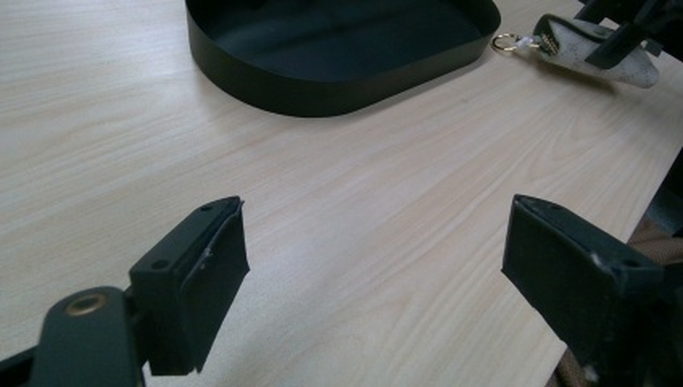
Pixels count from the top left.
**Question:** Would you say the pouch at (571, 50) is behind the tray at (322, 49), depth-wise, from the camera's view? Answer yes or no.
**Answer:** Yes

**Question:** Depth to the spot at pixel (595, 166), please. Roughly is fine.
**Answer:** 27 cm

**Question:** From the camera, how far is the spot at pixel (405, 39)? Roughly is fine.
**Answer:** 31 cm

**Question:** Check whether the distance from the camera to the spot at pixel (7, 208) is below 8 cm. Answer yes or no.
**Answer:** No

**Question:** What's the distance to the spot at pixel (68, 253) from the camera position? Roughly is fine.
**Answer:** 15 cm

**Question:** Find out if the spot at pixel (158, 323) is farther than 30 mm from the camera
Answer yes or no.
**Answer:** Yes

